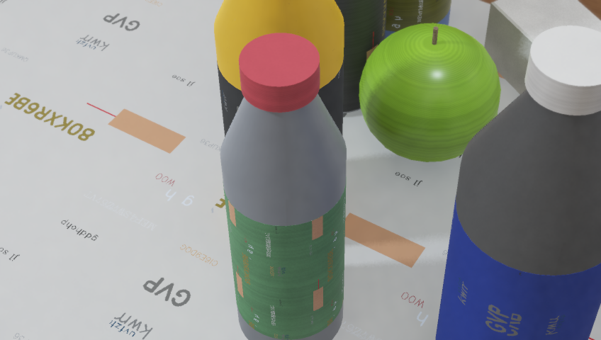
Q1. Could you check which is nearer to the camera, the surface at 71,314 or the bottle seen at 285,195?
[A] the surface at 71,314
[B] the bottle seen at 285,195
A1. B

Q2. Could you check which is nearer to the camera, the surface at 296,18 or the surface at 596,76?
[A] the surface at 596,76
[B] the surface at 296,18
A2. A

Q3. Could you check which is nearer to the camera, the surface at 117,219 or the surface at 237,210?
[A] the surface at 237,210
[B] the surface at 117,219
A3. A

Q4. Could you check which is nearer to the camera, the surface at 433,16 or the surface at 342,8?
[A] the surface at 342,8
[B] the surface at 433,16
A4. A

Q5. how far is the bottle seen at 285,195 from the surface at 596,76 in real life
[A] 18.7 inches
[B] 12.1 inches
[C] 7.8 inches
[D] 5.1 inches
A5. D

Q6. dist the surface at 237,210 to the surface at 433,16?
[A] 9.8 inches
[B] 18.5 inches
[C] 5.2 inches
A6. A

